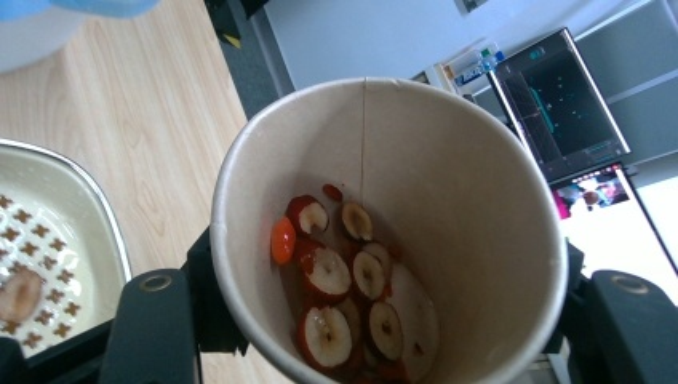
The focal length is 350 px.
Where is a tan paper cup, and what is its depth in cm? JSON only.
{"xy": [392, 232], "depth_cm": 13.9}
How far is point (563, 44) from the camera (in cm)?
151.4
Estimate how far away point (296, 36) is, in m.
1.684
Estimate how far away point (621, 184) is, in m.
1.428
